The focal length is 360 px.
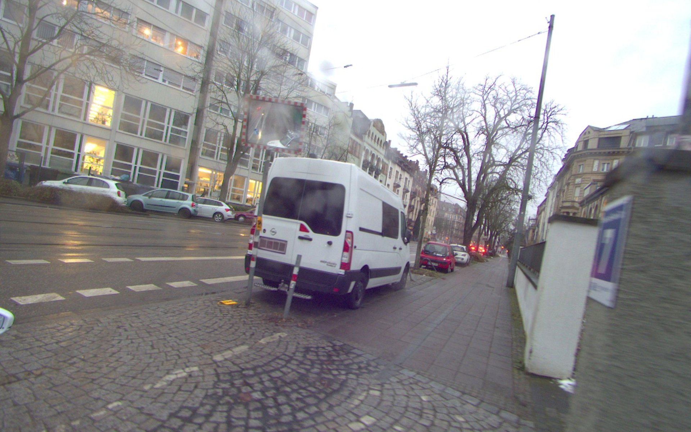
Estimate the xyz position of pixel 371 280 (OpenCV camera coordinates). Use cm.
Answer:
(49, 103, 697)

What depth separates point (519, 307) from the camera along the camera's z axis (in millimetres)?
9733

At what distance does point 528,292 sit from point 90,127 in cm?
3092

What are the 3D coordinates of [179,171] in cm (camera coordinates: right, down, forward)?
(-1502, -467, 3172)

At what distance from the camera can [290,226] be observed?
6098 millimetres

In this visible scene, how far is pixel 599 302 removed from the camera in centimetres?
188

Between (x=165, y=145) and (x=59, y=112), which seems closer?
(x=59, y=112)

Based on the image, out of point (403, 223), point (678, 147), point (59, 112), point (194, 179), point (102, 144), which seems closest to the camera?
point (678, 147)

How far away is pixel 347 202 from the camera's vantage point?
5.84 m

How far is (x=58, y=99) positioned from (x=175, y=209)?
530 inches

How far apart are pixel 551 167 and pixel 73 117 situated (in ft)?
122

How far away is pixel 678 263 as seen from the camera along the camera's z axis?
4.92 feet

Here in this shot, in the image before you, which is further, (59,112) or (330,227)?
(59,112)

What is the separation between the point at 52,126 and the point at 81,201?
46.0 ft

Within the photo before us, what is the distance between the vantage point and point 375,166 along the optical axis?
65610mm

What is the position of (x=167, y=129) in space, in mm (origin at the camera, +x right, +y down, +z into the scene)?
(-16956, -8729, 33595)

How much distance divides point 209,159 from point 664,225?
3801 cm

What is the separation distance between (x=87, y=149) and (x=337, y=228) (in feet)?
94.9

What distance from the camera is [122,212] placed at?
17.2 metres

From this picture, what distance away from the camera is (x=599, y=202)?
1246 inches

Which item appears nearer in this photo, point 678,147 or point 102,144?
point 678,147

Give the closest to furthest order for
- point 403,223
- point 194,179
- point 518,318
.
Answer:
point 518,318
point 403,223
point 194,179

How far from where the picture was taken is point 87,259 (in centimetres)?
667
